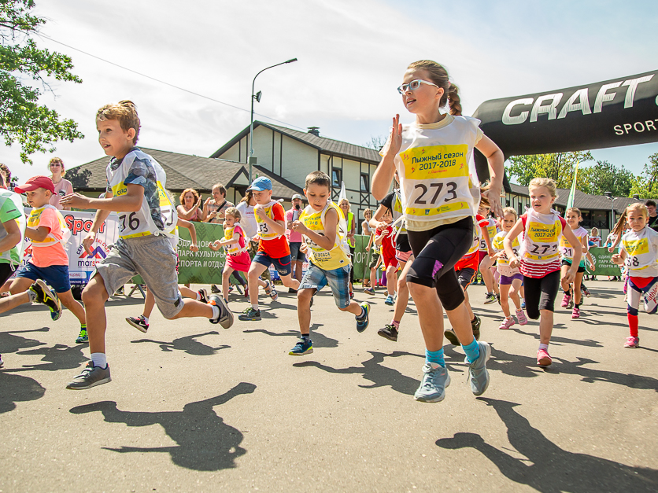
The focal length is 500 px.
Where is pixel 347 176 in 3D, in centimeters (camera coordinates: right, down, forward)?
(145, -555, 3989)

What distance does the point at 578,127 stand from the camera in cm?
1048

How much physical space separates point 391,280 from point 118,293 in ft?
16.8

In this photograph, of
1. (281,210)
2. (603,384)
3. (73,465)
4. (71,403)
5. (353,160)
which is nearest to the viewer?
(73,465)

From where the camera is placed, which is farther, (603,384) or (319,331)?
(319,331)

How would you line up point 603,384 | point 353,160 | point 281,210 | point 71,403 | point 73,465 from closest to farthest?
point 73,465 < point 71,403 < point 603,384 < point 281,210 < point 353,160

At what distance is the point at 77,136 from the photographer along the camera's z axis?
25.2 m

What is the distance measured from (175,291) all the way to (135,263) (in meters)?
0.35

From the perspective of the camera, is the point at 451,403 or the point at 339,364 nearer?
the point at 451,403

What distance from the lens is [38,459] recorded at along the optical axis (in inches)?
91.7

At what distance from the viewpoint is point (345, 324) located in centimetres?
699

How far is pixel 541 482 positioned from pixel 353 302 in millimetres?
3009

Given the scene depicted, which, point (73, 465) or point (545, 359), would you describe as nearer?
point (73, 465)

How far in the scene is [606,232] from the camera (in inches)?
2627

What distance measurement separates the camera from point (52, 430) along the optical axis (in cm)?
269

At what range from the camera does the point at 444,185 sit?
3232 mm

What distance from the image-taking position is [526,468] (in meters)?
2.47

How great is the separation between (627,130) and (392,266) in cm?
548

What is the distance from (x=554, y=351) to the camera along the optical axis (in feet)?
18.4

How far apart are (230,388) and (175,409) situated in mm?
530

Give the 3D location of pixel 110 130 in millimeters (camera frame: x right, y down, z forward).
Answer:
(-1541, -816, 3500)

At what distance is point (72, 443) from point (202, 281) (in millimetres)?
8822

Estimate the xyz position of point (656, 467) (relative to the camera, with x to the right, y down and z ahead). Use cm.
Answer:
(161, 109, 255)
